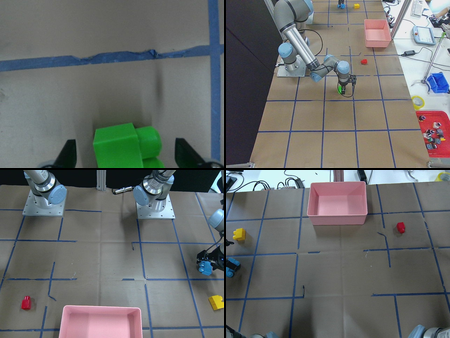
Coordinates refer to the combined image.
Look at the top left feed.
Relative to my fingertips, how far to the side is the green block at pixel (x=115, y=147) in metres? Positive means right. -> -0.009
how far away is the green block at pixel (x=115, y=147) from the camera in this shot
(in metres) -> 0.135
